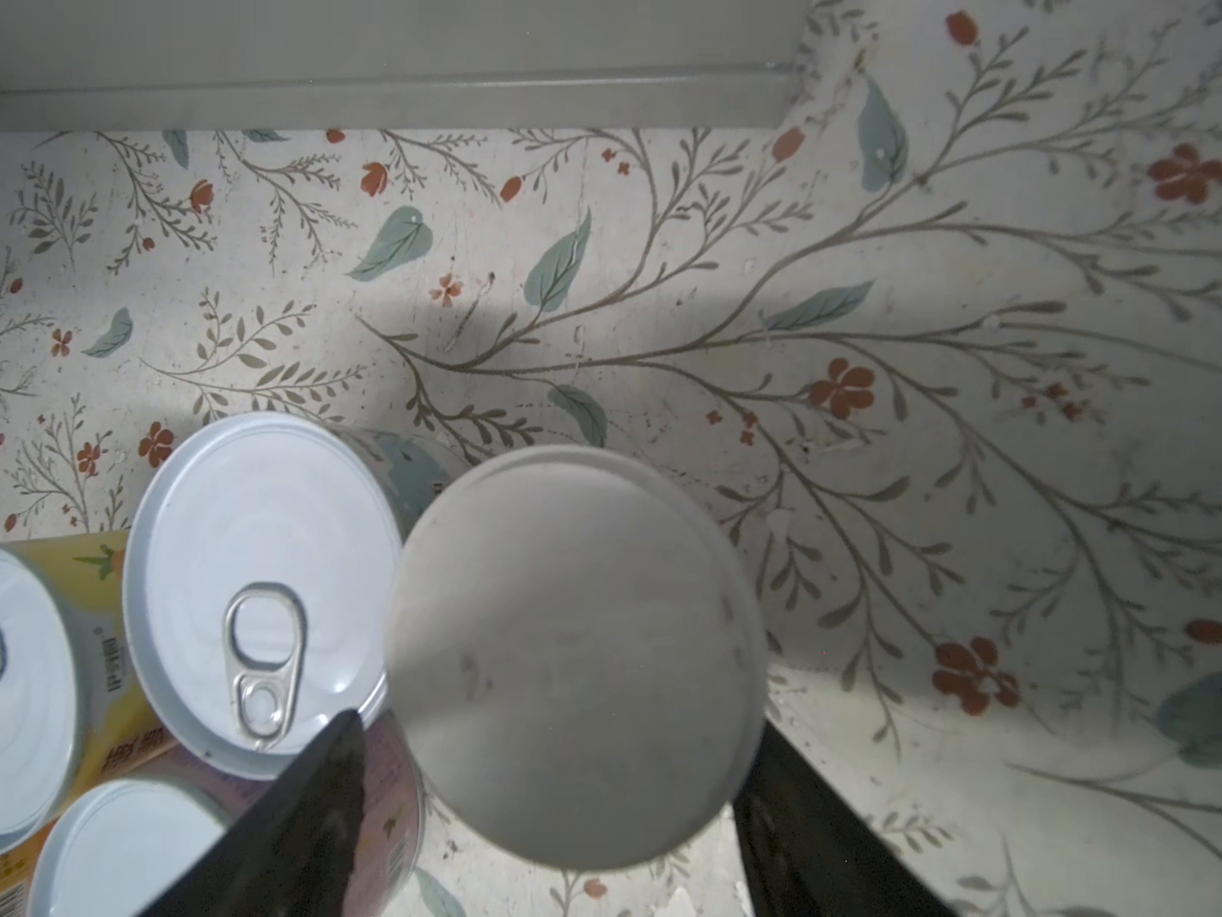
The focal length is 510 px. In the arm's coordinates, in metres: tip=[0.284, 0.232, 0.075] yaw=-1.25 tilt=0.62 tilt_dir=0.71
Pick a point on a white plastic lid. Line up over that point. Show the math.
White plastic lid: pixel (573, 635)
Spot straight below the gripper: (544, 740)
Offset right in the picture ~ 0.008 m
Offset up in the picture ~ 0.022 m
Picture right, in the arm's axes = (cos(yaw), sin(yaw)) = (cos(-1.25), sin(-1.25)) = (0.315, -0.949)
Picture up, in the arm's axes = (-sin(yaw), cos(yaw)) = (0.949, 0.315)
Move = offset right * picture right + offset up * picture up = 0.008 * (0.315, -0.949) + 0.022 * (0.949, 0.315) = (0.023, -0.001) m
Goal = tip + move = (0.284, 0.232) + (0.023, -0.001) = (0.307, 0.231) m
Distance to move = sqrt(0.023**2 + (-0.001)**2) = 0.023 m
Lined up already (within 0.02 m)? 0.023 >= 0.02, so no
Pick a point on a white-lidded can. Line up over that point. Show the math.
White-lidded can: pixel (14, 708)
Spot straight below the gripper: (544, 740)
Offset right in the picture ~ -0.144 m
Offset up in the picture ~ -0.009 m, ignoring height (the point only appears above the landing spot because of the viewpoint)
Picture right, in the arm's axes = (cos(yaw), sin(yaw)) = (cos(-1.25), sin(-1.25)) = (0.315, -0.949)
Picture up, in the arm's axes = (-sin(yaw), cos(yaw)) = (0.949, 0.315)
Move = offset right * picture right + offset up * picture up = -0.144 * (0.315, -0.949) + (-0.009) * (0.949, 0.315) = (-0.054, 0.134) m
Goal = tip + move = (0.284, 0.232) + (-0.054, 0.134) = (0.230, 0.366) m
Distance to move = sqrt((-0.054)**2 + 0.134**2) = 0.144 m
Lined up already (within 0.02 m)? 0.144 >= 0.02, so no
